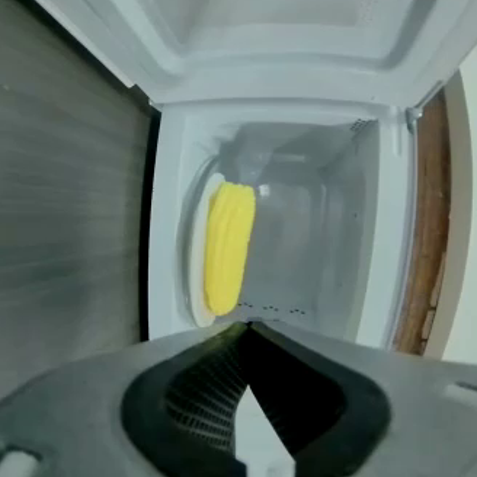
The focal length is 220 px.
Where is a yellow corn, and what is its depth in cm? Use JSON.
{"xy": [231, 208], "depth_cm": 23.3}
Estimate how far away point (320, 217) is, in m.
0.427
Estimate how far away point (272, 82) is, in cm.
15.1
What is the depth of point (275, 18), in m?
0.099
